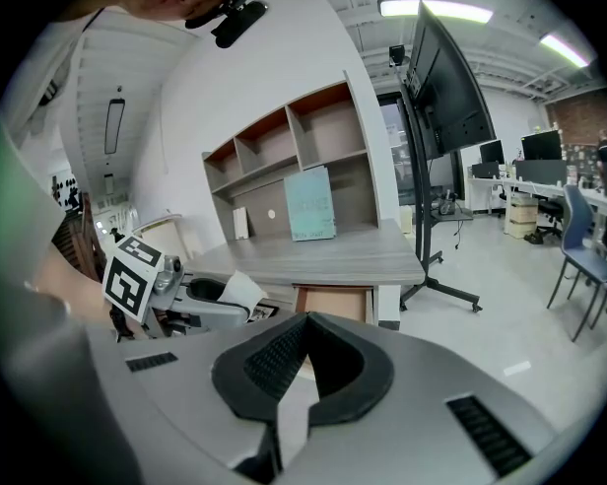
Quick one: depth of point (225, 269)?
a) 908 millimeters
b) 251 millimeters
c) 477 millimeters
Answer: c
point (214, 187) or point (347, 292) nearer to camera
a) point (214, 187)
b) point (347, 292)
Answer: b
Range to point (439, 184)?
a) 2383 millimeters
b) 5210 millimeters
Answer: a
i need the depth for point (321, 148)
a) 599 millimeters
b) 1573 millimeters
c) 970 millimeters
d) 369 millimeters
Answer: a
